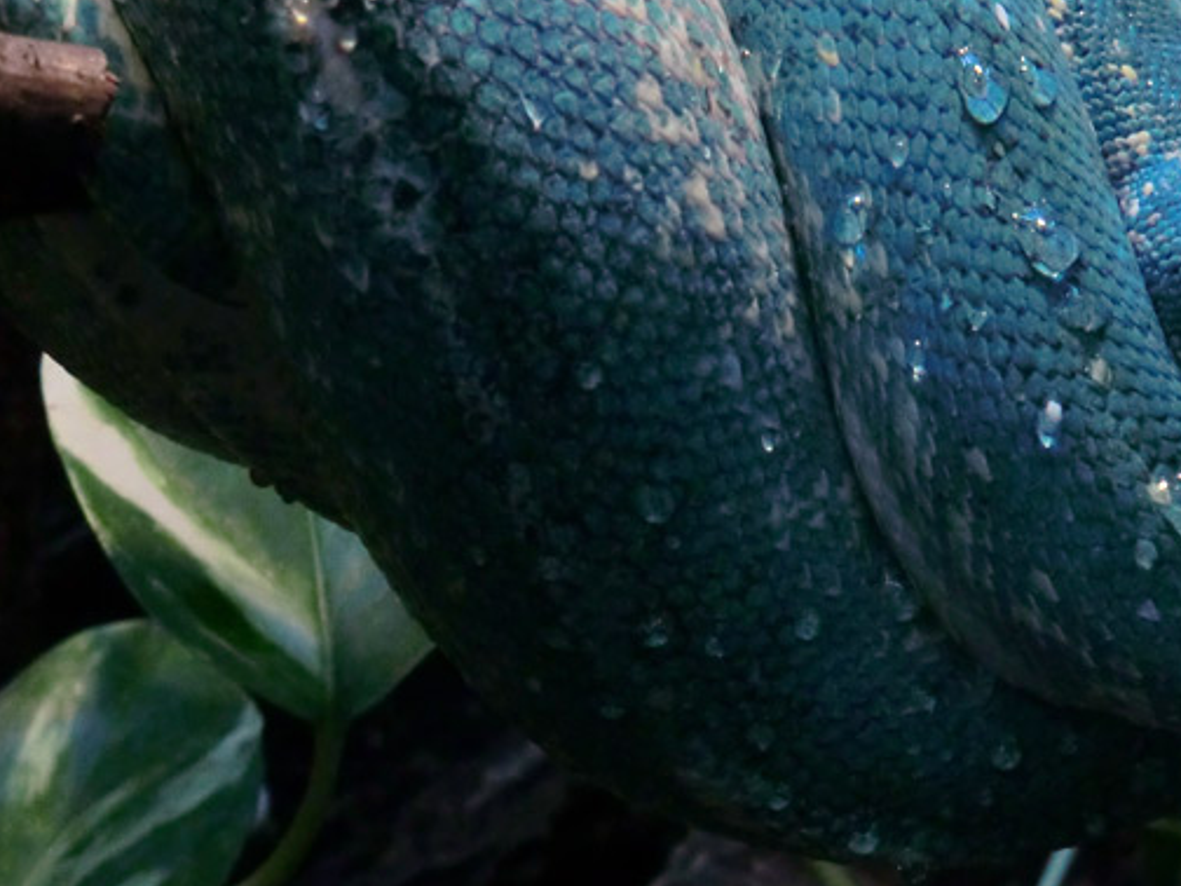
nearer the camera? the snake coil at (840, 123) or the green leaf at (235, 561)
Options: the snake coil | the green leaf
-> the snake coil
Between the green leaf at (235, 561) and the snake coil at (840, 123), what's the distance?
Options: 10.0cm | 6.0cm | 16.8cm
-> 16.8cm
